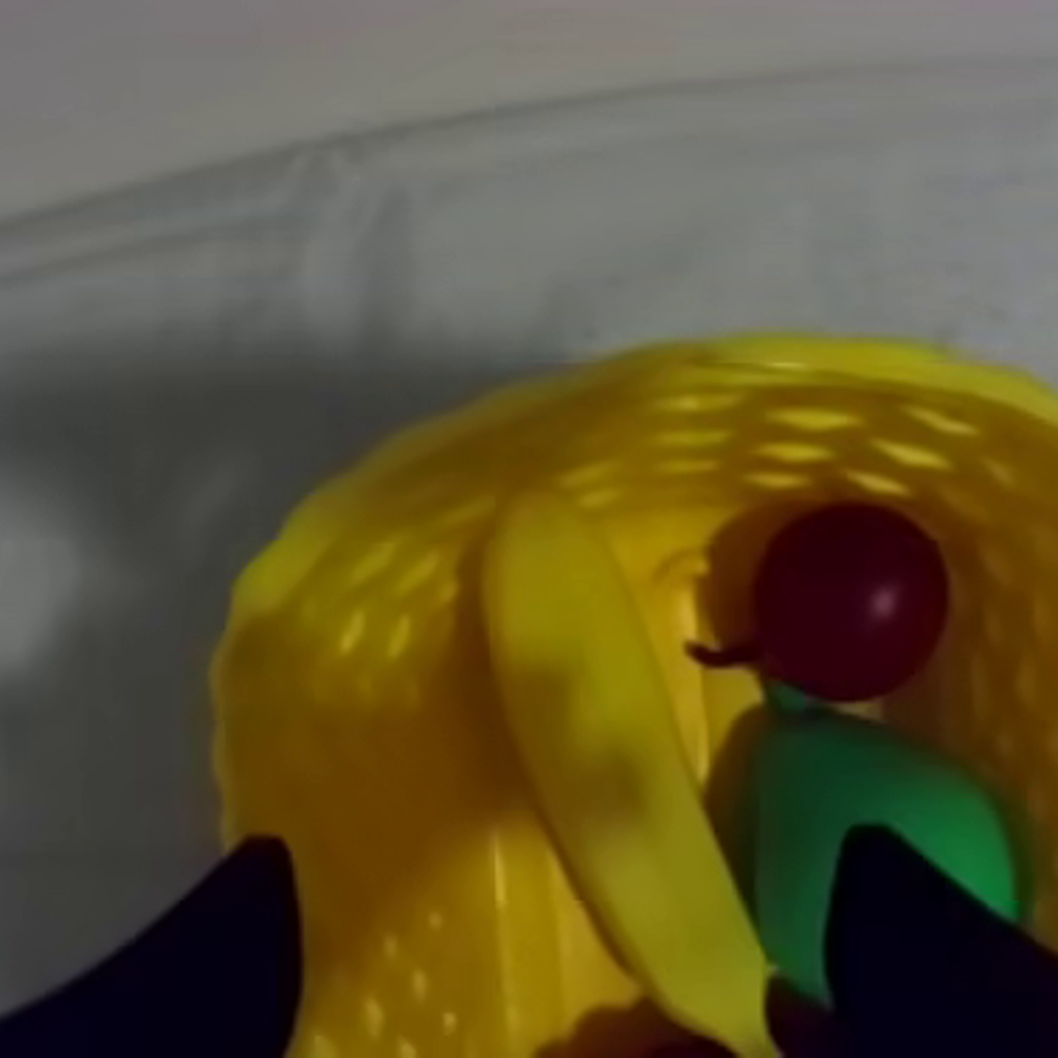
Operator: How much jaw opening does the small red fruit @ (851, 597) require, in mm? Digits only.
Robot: 51
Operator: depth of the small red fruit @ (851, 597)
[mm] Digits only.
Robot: 265
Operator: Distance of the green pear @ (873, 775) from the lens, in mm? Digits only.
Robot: 254
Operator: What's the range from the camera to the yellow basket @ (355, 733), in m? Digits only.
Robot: 0.233
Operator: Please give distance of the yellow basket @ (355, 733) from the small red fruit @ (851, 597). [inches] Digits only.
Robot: 4.9
